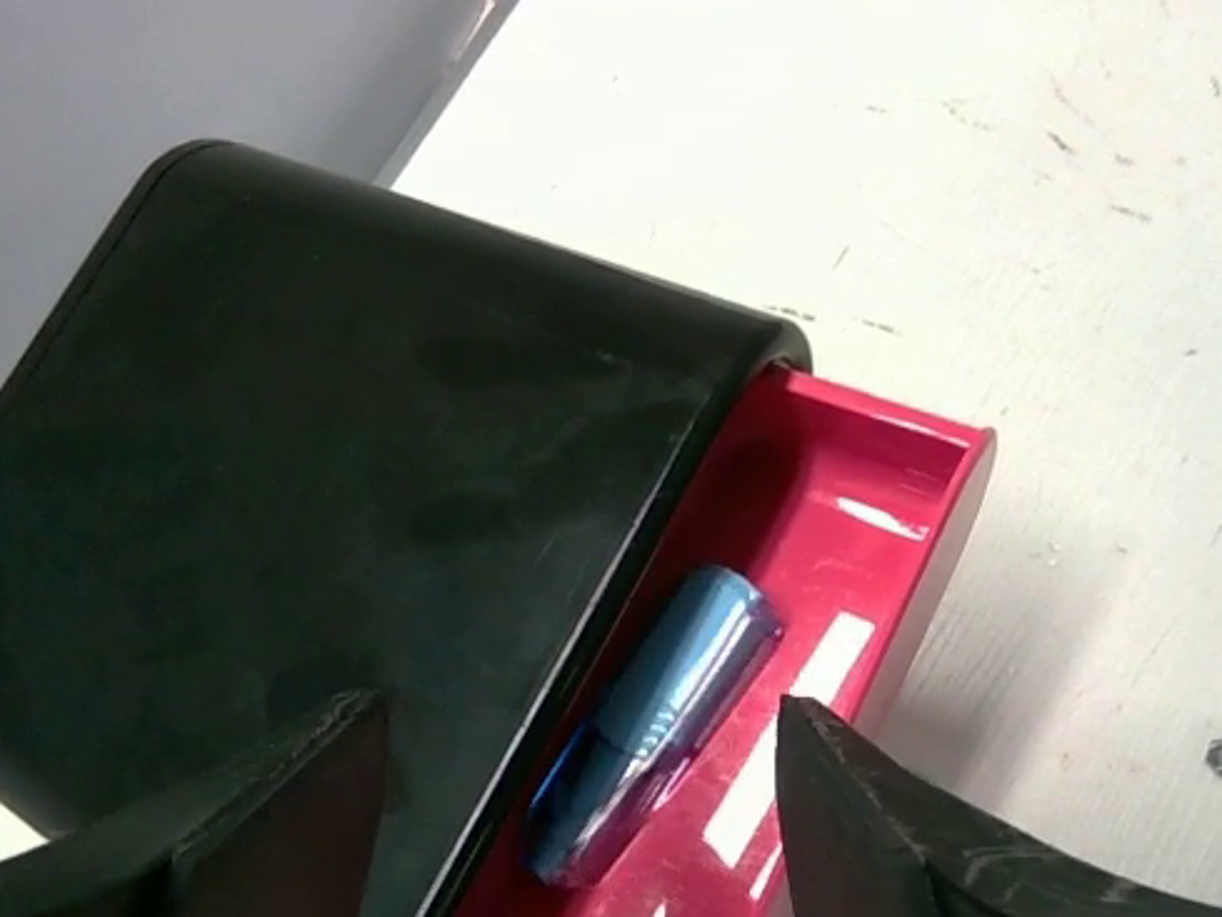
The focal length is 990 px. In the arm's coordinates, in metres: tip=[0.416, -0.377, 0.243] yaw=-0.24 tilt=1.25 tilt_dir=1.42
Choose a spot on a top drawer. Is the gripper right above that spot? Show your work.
Top drawer: pixel (868, 535)
Spot straight below the gripper: (690, 804)
Offset right in the picture ≈ 0.046 m
Offset up in the picture ≈ 0.062 m
Picture right, in the arm's axes = (cos(yaw), sin(yaw)) = (cos(-0.24), sin(-0.24)) = (0.971, -0.238)
Picture up, in the arm's axes = (-sin(yaw), cos(yaw)) = (0.238, 0.971)
Move = offset right · picture right + offset up · picture up = 0.046 · (0.971, -0.238) + 0.062 · (0.238, 0.971) = (0.059, 0.049) m
Target = tip + move = (0.416, -0.377) + (0.059, 0.049) = (0.475, -0.328) m
Length of the move = √(0.059² + 0.049²) = 0.077 m
Lined up (within 0.02 m)? 0.077 ≥ 0.02, so no
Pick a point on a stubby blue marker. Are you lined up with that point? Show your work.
Stubby blue marker: pixel (650, 728)
Spot straight below the gripper: (690, 804)
Offset right in the picture ≈ -0.007 m
Offset up in the picture ≈ 0.016 m
Picture right, in the arm's axes = (cos(yaw), sin(yaw)) = (cos(-0.24), sin(-0.24)) = (0.971, -0.238)
Picture up, in the arm's axes = (-sin(yaw), cos(yaw)) = (0.238, 0.971)
Move = offset right · picture right + offset up · picture up = -0.007 · (0.971, -0.238) + 0.016 · (0.238, 0.971) = (-0.003, 0.017) m
Target = tip + move = (0.416, -0.377) + (-0.003, 0.017) = (0.413, -0.360) m
Length of the move = √((-0.003)² + 0.017²) = 0.017 m
Lined up (within 0.02 m)? 0.017 < 0.02, so yes
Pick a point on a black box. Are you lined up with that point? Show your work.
Black box: pixel (256, 523)
Spot straight below the gripper: (690, 804)
Offset right in the picture ≈ -0.089 m
Offset up in the picture ≈ 0.060 m
Picture right, in the arm's axes = (cos(yaw), sin(yaw)) = (cos(-0.24), sin(-0.24)) = (0.971, -0.238)
Picture up, in the arm's axes = (-sin(yaw), cos(yaw)) = (0.238, 0.971)
Move = offset right · picture right + offset up · picture up = -0.089 · (0.971, -0.238) + 0.060 · (0.238, 0.971) = (-0.072, 0.079) m
Target = tip + move = (0.416, -0.377) + (-0.072, 0.079) = (0.344, -0.298) m
Length of the move = √((-0.072)² + 0.079²) = 0.107 m
Lined up (within 0.02 m)? 0.107 ≥ 0.02, so no
